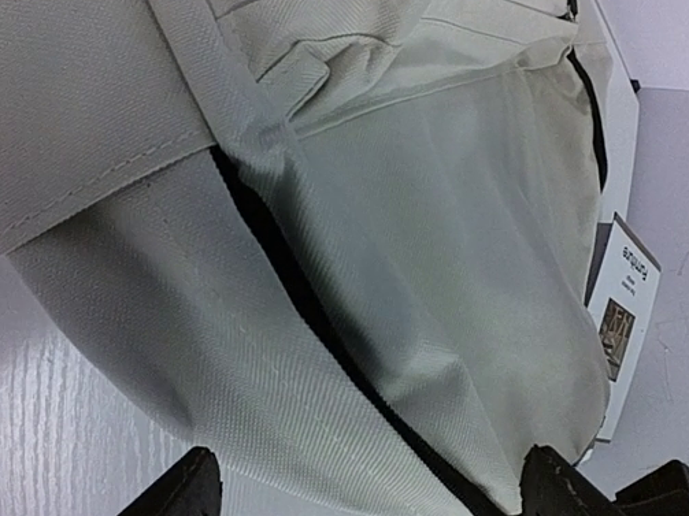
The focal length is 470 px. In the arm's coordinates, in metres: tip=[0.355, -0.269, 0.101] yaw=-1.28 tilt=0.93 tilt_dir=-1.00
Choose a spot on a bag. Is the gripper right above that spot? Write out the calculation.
Bag: pixel (403, 241)
Spot straight below the gripper: (166, 344)
Gap right in the picture ≈ 0.063 m
Gap up in the picture ≈ 0.034 m
Picture right, in the arm's axes = (cos(yaw), sin(yaw)) = (cos(-1.28), sin(-1.28)) = (0.287, -0.958)
Picture up, in the arm's axes = (-sin(yaw), cos(yaw)) = (0.958, 0.287)
Move = gap right × picture right + gap up × picture up = 0.063 × (0.287, -0.958) + 0.034 × (0.958, 0.287) = (0.051, -0.051) m
Goal = tip + move = (0.355, -0.269) + (0.051, -0.051) = (0.406, -0.320) m
Distance to move = √(0.051² + (-0.051)²) = 0.072 m
Lined up (within 0.02 m)? 0.072 ≥ 0.02, so no
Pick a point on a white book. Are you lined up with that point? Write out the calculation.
White book: pixel (622, 316)
Spot straight below the gripper: (166, 344)
Gap right in the picture ≈ 0.417 m
Gap up in the picture ≈ -0.110 m (measured parallel to the ground, though from here the point appears above the landing spot)
Picture right, in the arm's axes = (cos(yaw), sin(yaw)) = (cos(-1.28), sin(-1.28)) = (0.287, -0.958)
Picture up, in the arm's axes = (-sin(yaw), cos(yaw)) = (0.958, 0.287)
Move = gap right × picture right + gap up × picture up = 0.417 × (0.287, -0.958) + (-0.110) × (0.958, 0.287) = (0.014, -0.431) m
Goal = tip + move = (0.355, -0.269) + (0.014, -0.431) = (0.369, -0.700) m
Distance to move = √(0.014² + (-0.431)²) = 0.431 m
Lined up (within 0.02 m)? 0.431 ≥ 0.02, so no
